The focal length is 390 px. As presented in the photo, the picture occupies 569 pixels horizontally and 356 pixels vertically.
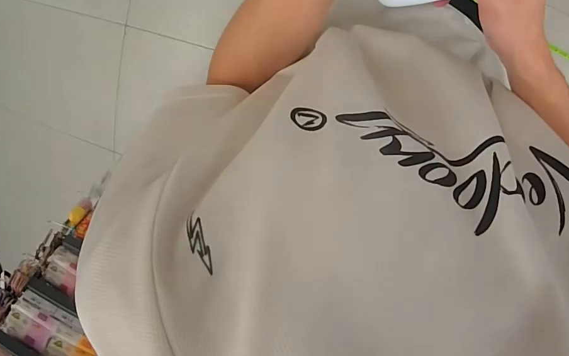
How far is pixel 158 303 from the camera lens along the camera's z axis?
0.166m

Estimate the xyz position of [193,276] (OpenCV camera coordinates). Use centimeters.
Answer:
(-4.4, 4.7, 17.7)

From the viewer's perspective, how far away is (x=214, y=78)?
368mm

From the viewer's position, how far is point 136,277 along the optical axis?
6.71 inches

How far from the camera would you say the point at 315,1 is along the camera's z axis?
0.304m

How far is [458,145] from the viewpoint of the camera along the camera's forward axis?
9.61 inches

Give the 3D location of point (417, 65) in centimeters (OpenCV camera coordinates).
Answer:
(11.4, -9.7, 30.9)

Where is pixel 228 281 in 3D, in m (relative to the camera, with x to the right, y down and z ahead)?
(-0.027, 0.048, 0.175)

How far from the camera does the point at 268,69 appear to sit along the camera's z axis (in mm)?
351

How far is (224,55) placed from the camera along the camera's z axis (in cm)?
35.4

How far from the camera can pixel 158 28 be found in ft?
4.772

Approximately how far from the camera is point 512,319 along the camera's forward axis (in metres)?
0.145
